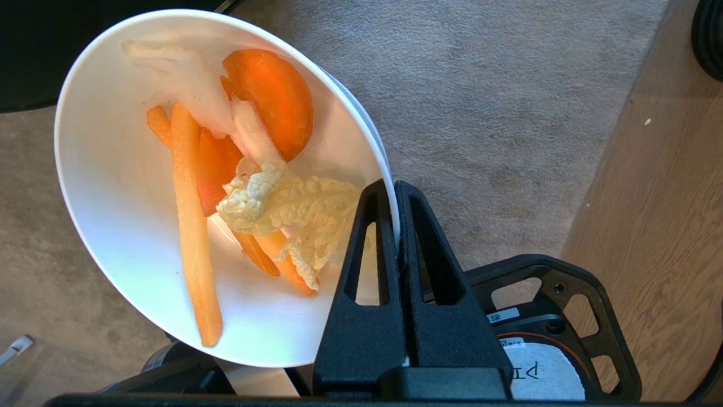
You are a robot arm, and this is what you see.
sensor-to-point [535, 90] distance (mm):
657
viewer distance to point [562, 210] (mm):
736
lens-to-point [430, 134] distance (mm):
705
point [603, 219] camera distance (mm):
736
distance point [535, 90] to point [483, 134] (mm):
118
